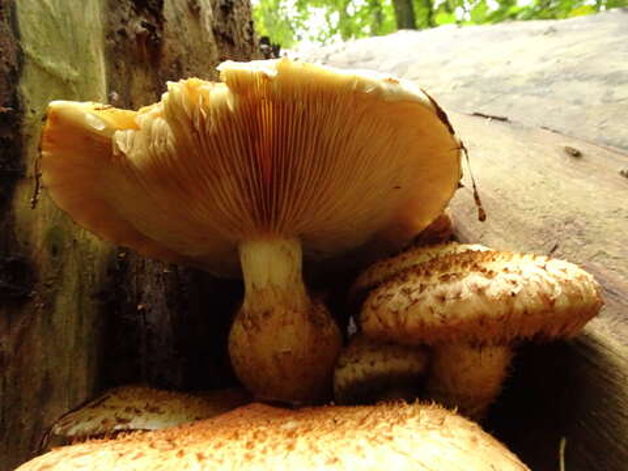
**From where this photo was taken, how far away is the mushroom at column 261, row 191? Answer in millimetres.**
198 millimetres

**Which is further off, the mushroom cluster at column 470, row 313 or the spot at pixel column 615, row 219?**
the spot at pixel column 615, row 219

**Of the spot at pixel column 427, row 187 and the spot at pixel column 606, row 387, which sits deeper in the scene?**
the spot at pixel column 427, row 187

